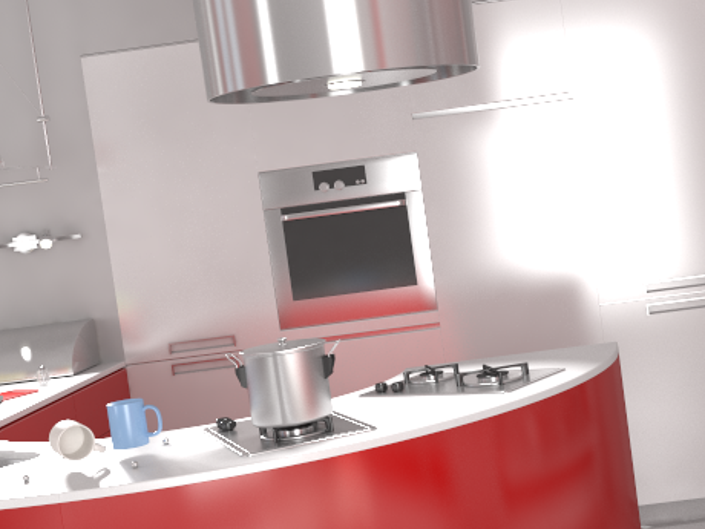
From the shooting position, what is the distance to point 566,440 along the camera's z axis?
10.6 feet

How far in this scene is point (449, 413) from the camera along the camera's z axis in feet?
9.98

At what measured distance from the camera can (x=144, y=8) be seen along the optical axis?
514 centimetres

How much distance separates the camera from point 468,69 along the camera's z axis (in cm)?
331

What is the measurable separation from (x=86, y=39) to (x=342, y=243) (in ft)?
4.00

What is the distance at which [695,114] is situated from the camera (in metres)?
4.90

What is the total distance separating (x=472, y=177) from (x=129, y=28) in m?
1.39

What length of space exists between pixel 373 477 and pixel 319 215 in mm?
2291

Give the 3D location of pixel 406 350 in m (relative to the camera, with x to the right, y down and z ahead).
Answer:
(0.21, 0.32, 5.11)

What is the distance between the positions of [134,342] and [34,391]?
682 mm

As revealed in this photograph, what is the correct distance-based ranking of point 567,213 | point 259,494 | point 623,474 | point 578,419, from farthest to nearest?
1. point 567,213
2. point 623,474
3. point 578,419
4. point 259,494

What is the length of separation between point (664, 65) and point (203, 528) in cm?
286

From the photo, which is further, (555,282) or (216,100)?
(555,282)

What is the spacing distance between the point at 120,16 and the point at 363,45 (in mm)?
2461

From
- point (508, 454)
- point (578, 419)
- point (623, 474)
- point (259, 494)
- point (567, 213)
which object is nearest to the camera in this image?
point (259, 494)

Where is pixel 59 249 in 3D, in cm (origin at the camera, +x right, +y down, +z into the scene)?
(-110, -6, 525)

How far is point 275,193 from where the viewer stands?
16.8 feet

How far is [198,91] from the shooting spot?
5.14 metres

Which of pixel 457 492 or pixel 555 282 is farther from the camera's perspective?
pixel 555 282

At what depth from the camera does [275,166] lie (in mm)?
5124

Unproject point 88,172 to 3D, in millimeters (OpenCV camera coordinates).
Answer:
(-984, -345, 5217)

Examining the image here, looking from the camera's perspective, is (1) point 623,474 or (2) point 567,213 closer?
(1) point 623,474

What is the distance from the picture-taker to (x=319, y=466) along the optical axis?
2.84 meters
